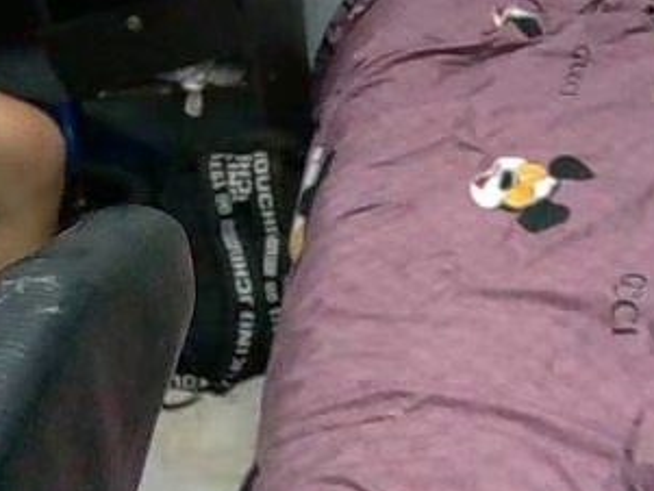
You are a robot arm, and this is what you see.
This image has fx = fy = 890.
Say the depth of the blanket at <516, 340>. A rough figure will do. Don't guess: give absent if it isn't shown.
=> 67 cm
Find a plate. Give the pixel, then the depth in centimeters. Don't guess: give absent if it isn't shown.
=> absent
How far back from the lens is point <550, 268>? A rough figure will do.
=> 74 cm
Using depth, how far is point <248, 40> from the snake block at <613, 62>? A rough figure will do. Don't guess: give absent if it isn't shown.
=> absent
